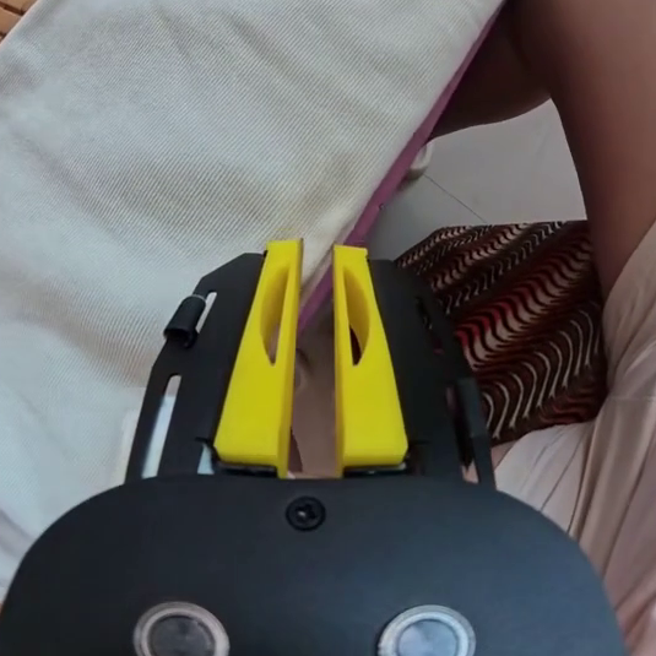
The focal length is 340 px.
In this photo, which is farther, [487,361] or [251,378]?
[487,361]

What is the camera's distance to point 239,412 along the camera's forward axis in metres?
0.073

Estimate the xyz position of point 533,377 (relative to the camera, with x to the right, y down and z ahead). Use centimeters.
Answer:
(19.0, 5.4, 29.5)

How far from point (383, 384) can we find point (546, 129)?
1.176 meters

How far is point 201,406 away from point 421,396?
0.158 ft

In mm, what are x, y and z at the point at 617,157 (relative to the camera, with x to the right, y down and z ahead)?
(250, -126, 207)

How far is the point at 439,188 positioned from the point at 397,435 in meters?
0.867

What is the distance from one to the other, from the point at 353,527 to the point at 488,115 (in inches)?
22.87

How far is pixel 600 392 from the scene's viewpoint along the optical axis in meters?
0.292

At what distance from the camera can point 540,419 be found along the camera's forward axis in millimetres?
298

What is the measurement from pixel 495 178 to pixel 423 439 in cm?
97.4

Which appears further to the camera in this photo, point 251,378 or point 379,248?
point 379,248

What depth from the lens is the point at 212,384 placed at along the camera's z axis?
0.077m

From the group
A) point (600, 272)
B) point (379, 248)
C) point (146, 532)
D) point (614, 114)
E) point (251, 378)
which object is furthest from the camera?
point (379, 248)

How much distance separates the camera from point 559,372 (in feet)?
0.954

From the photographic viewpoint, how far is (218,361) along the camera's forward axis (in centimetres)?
8.1

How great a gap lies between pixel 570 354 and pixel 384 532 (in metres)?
0.325

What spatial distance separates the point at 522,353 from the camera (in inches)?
12.15

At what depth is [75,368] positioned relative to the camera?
194mm

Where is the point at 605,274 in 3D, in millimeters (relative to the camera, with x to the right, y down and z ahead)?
(261, -35, 263)

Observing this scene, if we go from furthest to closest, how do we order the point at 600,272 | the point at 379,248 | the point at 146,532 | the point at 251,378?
the point at 379,248 > the point at 600,272 > the point at 251,378 > the point at 146,532

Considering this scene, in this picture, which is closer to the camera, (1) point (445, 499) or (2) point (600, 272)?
(1) point (445, 499)

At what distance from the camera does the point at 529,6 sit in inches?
8.54
